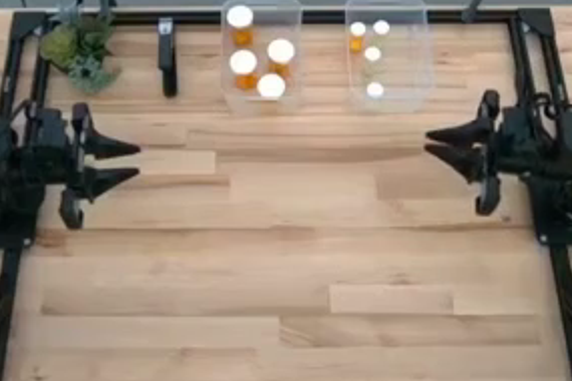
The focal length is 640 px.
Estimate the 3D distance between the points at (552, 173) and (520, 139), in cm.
9.3
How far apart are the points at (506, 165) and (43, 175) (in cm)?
63.0
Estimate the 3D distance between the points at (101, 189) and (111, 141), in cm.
6.9
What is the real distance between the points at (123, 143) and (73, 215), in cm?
12.8
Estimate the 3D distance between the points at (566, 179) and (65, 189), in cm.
67.0
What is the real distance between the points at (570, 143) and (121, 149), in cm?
59.8
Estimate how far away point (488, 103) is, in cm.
90.3
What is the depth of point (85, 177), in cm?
84.8
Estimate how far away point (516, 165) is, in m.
0.865
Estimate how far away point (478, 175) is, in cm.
87.1
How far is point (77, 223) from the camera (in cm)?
84.4
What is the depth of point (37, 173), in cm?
86.6
